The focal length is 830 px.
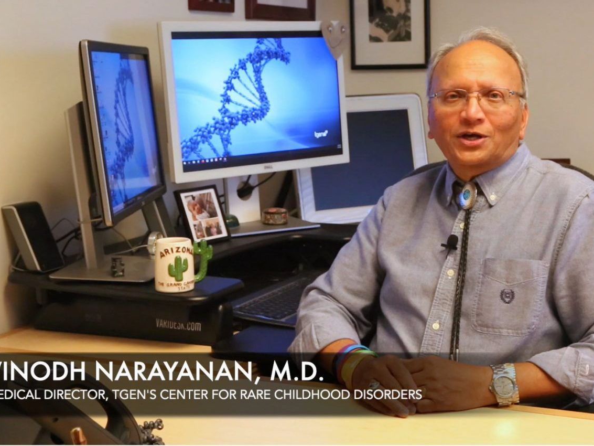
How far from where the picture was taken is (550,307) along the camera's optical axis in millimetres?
1495

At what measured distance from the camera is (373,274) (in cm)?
166

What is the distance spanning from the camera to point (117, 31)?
221cm

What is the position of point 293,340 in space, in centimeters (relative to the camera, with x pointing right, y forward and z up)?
(-1, 165, -23)

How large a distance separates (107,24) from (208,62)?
0.90 feet

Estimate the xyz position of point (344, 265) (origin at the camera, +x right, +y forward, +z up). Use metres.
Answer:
(0.10, 1.68, -0.09)

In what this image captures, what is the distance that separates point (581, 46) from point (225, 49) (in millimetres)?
1350

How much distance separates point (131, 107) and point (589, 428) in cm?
121

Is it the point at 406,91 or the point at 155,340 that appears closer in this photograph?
the point at 155,340

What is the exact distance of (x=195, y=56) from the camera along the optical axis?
2.20 metres

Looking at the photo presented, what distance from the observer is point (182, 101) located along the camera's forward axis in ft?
7.14

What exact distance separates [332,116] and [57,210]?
93 cm

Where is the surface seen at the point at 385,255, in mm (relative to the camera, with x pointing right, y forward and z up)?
(174, 1637, -65)

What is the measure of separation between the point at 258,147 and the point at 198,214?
28 centimetres

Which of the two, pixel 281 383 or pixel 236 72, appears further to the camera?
pixel 236 72

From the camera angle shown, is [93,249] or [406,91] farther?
[406,91]

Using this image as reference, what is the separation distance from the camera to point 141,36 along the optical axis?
2315 mm

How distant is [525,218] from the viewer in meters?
1.52

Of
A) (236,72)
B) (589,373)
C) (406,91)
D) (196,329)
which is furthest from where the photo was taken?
(406,91)

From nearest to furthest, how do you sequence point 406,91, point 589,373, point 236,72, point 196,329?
point 589,373
point 196,329
point 236,72
point 406,91

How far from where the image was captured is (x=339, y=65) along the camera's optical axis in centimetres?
257

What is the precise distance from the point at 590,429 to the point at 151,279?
930 mm

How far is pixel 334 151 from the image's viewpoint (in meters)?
2.59
